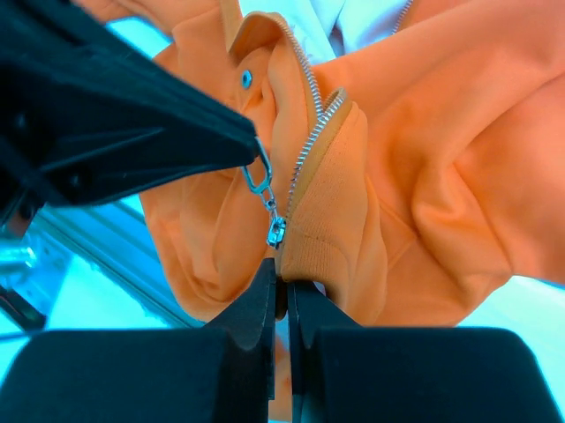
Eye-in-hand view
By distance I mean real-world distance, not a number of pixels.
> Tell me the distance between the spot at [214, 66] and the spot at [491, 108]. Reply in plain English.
Straight-line distance, the spot at [214, 66] to the spot at [491, 108]: 22.6 centimetres.
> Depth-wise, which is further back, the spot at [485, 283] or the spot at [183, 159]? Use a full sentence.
Between the spot at [183, 159] and the spot at [485, 283], the one that lies farther from the camera is the spot at [485, 283].
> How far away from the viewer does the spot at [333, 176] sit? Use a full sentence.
From the lens, the spot at [333, 176] is about 13.0 centimetres away.
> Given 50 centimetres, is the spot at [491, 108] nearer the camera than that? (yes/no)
Yes.
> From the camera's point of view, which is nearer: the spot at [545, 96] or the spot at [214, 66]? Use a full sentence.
When the spot at [545, 96] and the spot at [214, 66] are compared by distance to the camera, the closer is the spot at [545, 96].
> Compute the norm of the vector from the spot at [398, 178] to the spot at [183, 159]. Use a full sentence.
The distance of the spot at [398, 178] from the spot at [183, 159] is about 18.5 centimetres.
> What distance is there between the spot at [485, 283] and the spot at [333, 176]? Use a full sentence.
The spot at [485, 283] and the spot at [333, 176] are 17.8 centimetres apart.
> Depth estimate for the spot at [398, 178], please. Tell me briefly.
The depth at the spot at [398, 178] is 27.5 centimetres.
